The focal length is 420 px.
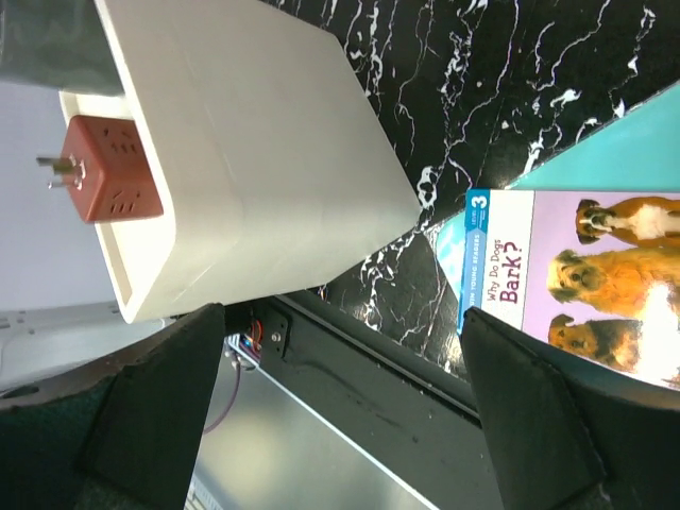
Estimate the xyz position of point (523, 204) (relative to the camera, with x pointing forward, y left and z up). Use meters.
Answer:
(0.378, -0.163, 0.050)

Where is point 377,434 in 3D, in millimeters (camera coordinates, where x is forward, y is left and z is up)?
(517, -42, -218)

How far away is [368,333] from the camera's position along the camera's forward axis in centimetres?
51.9

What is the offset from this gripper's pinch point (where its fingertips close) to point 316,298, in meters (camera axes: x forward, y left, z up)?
(0.422, 0.037, -0.033)

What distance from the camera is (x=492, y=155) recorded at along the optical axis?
0.397 m

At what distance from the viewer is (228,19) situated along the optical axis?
1.194ft

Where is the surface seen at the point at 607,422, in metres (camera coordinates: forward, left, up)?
(0.066, -0.042, -0.026)

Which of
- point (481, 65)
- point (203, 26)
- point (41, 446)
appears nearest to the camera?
point (41, 446)

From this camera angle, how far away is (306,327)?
58.5cm

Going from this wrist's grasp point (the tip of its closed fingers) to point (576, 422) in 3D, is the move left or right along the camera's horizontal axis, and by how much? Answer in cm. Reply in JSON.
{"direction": "right", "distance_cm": 4.4}

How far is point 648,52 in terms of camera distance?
31.3 centimetres

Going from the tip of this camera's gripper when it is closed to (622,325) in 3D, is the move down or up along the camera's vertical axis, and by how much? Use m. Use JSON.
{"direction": "down", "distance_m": 0.034}

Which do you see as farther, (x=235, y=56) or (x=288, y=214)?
(x=235, y=56)

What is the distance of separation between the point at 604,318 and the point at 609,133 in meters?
0.151

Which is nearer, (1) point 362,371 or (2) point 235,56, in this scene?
(2) point 235,56

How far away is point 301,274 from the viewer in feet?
1.504

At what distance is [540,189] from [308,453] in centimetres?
47.8

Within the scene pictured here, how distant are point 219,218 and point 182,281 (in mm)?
81

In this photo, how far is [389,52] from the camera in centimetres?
45.9

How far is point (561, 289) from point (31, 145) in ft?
2.483

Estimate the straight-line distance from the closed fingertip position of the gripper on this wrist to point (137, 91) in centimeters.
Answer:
21.1

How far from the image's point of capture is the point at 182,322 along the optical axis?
0.125 metres

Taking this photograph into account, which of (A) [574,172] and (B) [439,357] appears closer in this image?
(A) [574,172]

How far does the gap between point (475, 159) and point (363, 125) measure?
0.123m

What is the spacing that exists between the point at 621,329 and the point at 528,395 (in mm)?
305

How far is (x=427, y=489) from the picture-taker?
18.77 inches

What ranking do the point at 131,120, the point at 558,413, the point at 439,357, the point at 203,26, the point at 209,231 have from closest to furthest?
1. the point at 558,413
2. the point at 209,231
3. the point at 131,120
4. the point at 203,26
5. the point at 439,357
